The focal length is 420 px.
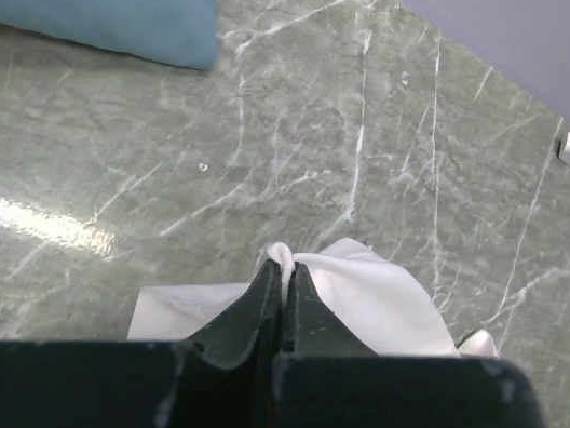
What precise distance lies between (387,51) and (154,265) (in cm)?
32.9

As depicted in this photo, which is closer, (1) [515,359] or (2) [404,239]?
(2) [404,239]

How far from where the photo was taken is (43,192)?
0.306m

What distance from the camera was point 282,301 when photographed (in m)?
0.111

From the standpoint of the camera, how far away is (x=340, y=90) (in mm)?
425

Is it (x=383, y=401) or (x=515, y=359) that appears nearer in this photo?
(x=383, y=401)

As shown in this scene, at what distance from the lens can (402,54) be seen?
0.467 metres

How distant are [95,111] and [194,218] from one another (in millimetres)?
110

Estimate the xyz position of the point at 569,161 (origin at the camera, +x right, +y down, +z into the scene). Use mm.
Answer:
(394, -73, 562)

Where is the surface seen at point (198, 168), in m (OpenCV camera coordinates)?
(-0.071, -0.038, 0.354)

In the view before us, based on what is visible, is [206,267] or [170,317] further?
[206,267]

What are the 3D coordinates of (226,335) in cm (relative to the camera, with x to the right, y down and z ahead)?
(-1.1, 2.4, 8.3)

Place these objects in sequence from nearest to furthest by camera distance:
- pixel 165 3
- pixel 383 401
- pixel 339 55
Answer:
1. pixel 383 401
2. pixel 165 3
3. pixel 339 55

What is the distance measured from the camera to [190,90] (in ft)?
1.183

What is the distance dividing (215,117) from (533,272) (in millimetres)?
429

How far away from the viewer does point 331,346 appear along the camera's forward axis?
0.111ft

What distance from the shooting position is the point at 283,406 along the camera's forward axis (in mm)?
31

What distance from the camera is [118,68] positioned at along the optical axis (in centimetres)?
33.9

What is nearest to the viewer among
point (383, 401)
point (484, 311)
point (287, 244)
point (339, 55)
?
point (383, 401)

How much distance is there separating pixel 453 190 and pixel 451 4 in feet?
0.682

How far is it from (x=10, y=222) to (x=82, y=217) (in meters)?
0.044

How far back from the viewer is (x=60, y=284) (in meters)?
0.302

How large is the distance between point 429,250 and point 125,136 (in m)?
0.315
